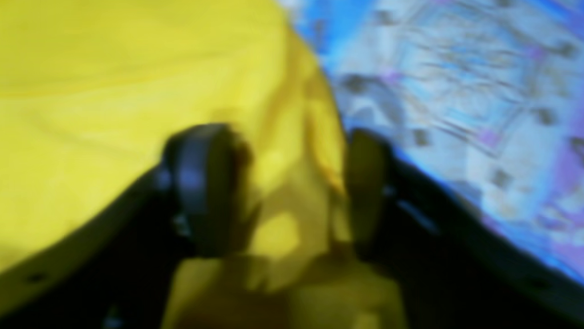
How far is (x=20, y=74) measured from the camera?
120 millimetres

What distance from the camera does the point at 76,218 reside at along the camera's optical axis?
0.368 ft

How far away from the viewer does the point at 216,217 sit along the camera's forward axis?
89mm

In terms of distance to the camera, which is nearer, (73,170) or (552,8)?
(73,170)

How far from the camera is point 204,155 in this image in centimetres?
8.2

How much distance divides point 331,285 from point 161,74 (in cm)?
9.5

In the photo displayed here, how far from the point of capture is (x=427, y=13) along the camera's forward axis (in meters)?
0.137

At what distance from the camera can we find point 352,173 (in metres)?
0.102

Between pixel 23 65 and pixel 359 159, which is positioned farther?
pixel 23 65

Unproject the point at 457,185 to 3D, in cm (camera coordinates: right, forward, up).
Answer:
(6.5, 12.4, -0.8)

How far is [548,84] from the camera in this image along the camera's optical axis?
0.135 m

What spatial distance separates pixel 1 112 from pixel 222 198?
0.098 m

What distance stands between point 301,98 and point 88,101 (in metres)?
0.081

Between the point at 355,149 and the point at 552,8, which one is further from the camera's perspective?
the point at 552,8

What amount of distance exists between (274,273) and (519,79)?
0.422 ft

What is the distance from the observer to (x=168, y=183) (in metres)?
0.081

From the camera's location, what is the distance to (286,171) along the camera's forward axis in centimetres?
10.5

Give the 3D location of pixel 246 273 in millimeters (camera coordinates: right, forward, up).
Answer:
(-15, 100, -35)

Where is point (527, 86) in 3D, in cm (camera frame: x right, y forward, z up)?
(9.9, 13.4, 3.3)

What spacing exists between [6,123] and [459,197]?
177mm

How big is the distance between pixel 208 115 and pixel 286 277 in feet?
0.200
